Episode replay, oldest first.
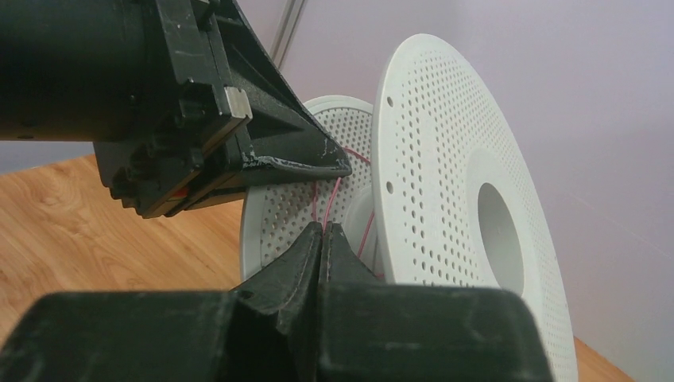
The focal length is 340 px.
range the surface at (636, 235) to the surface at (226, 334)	30.8 inches
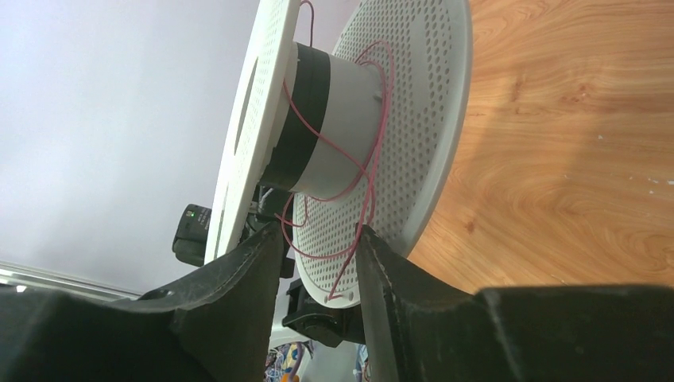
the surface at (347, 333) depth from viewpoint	18.4 inches
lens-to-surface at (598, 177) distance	10.5 inches
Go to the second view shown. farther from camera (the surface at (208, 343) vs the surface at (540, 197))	the surface at (540, 197)
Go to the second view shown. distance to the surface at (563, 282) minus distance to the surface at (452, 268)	-5.5 inches
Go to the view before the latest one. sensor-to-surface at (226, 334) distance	1.5 inches
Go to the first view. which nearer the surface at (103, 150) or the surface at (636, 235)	the surface at (103, 150)
